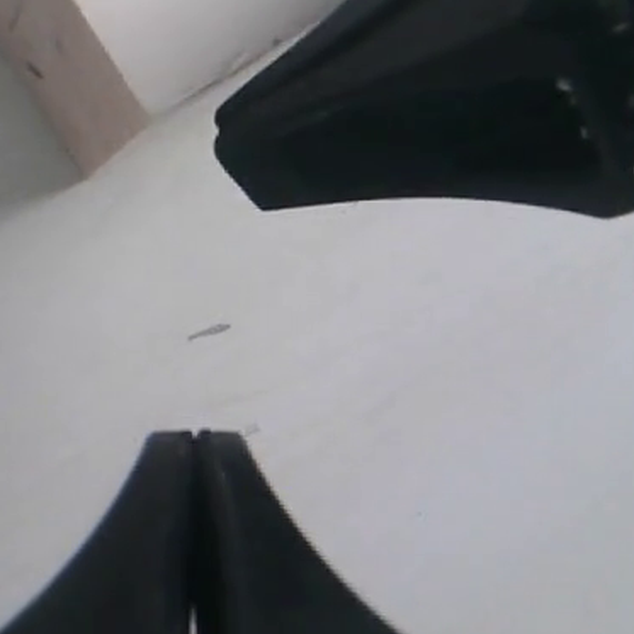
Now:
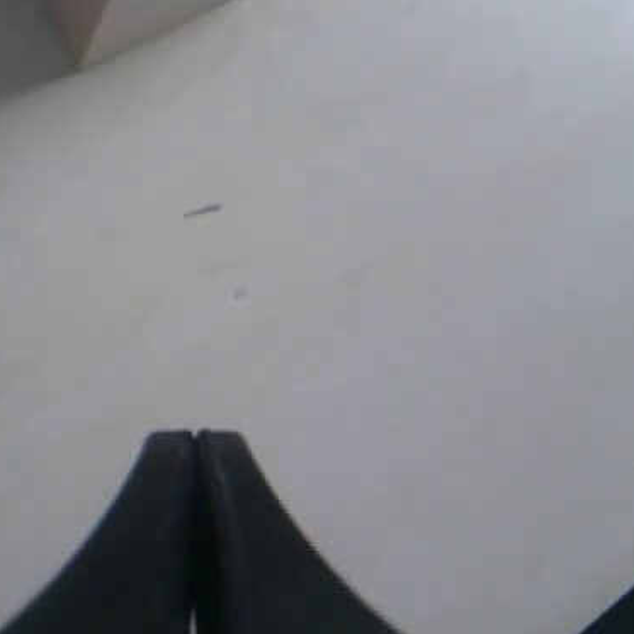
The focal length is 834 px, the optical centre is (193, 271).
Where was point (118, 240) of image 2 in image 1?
[108, 369]
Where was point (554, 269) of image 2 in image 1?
[606, 388]
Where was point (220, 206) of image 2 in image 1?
[227, 326]
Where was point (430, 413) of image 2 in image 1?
[469, 563]
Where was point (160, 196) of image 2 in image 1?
[159, 315]
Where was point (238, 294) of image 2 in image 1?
[250, 430]
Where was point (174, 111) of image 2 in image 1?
[176, 213]
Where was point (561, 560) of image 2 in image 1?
out of view
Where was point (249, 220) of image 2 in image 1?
[262, 340]
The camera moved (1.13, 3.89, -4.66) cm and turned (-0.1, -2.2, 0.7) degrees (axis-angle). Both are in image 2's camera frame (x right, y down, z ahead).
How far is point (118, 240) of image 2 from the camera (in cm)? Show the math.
Same point in image 1: (108, 369)
Lens distortion: small
Corrected for the turn = (108, 369) rotated by (0.1, 2.2, -0.7) degrees = (141, 368)
Parallax in y = 368 - 240 = 128 px
Pixels from centre = 368 - 271 = 97 px
Depth = (focal length * move down - pixels from centre * move ahead) / parallax = (834 * 3.89 - 97 * (-4.66)) / 128 = (3244.26 - (-452.02)) / 128 = 3696.28 / 128 = 28.9 cm
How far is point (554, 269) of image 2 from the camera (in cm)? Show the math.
Same point in image 1: (606, 388)
Lens distortion: small
Corrected for the turn = (606, 388) rotated by (0.1, 2.2, -0.7) degrees = (648, 384)
Parallax in y = 384 - 269 = 115 px
Pixels from centre = 384 - 271 = 113 px
Depth = (focal length * move down - pixels from centre * move ahead) / parallax = (834 * 3.89 - 113 * (-4.66)) / 115 = (3244.26 - (-526.58)) / 115 = 3770.84 / 115 = 32.8 cm
